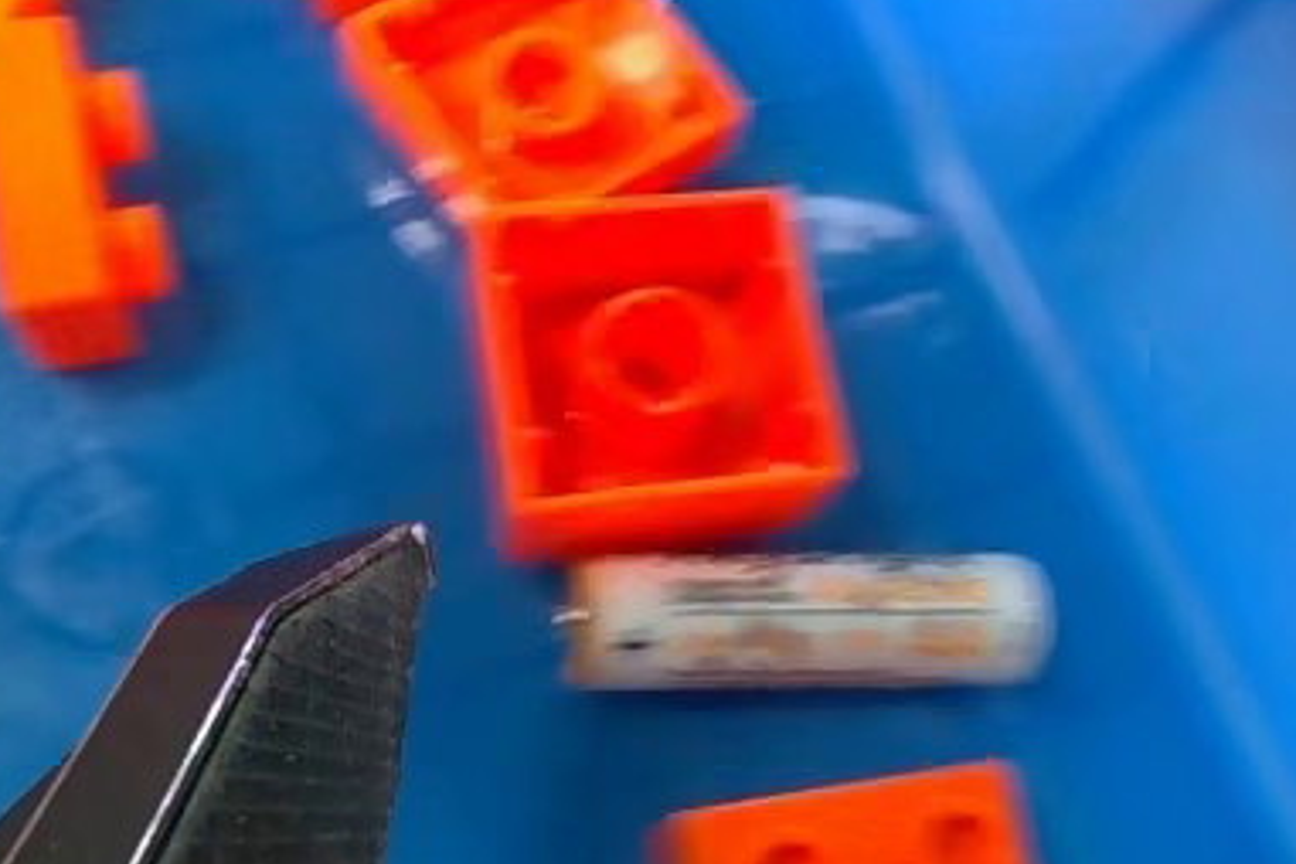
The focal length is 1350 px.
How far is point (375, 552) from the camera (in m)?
0.094
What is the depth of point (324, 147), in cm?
14.6
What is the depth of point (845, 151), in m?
0.154
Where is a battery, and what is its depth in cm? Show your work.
Position in the image: (651, 620)
Opposite edges: (562, 622), (1052, 622)
Apparent size = 1052 - 562 = 490 px
Physical size ~ 4.8 cm
Depth = focal length * physical size / apparent size = 1350 * 4.8 / 490 = 13.2 cm
